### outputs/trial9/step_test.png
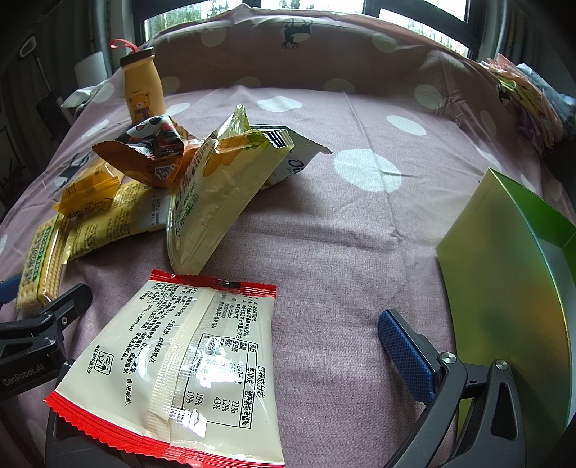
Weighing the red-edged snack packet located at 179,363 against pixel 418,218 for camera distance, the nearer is the red-edged snack packet located at 179,363.
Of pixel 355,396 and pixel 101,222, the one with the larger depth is pixel 101,222.
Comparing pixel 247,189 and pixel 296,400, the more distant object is pixel 247,189.
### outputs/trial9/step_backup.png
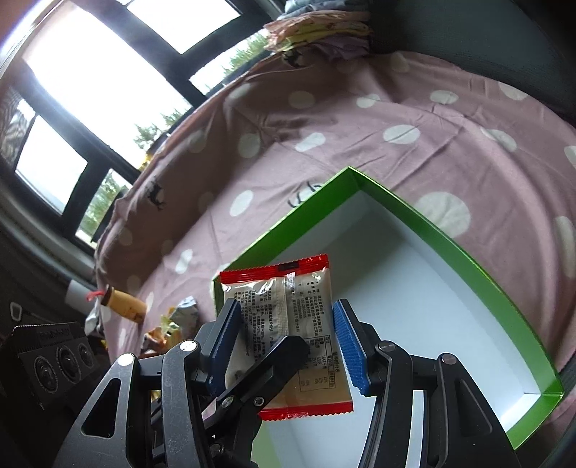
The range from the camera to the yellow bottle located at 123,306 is 46.4 cm.
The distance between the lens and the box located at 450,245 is 11.1 cm.
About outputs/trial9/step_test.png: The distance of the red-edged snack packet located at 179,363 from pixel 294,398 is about 5.2 cm.
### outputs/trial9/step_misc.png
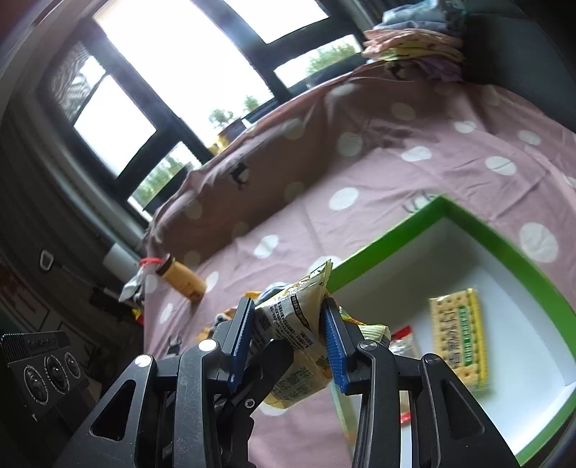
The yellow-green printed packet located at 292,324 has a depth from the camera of 10.5 cm.
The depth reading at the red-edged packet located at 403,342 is 19.0 cm.
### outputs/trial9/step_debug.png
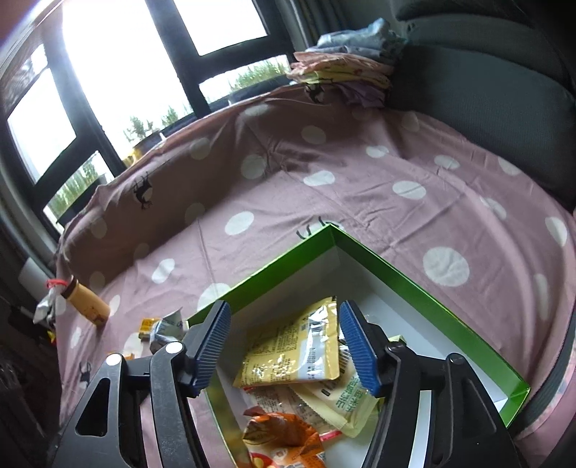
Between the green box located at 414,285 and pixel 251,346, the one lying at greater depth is pixel 251,346.
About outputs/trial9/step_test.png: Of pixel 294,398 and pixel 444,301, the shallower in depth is pixel 294,398.
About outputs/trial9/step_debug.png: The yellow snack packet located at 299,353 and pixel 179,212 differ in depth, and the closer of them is the yellow snack packet located at 299,353.
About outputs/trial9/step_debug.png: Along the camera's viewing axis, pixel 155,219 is 54.1 cm out.
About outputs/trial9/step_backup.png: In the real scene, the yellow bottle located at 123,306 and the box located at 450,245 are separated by 66.7 cm, point to point.
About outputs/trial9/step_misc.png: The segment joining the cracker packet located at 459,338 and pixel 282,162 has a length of 57.6 cm.
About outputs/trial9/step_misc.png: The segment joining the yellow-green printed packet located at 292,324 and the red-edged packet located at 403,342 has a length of 15.7 cm.
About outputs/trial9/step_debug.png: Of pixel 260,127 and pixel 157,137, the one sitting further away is pixel 157,137.
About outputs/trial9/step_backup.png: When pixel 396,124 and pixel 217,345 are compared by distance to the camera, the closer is pixel 217,345.
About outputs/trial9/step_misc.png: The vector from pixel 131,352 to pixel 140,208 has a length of 128.8 cm.
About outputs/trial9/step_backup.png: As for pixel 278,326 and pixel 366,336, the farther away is pixel 278,326.
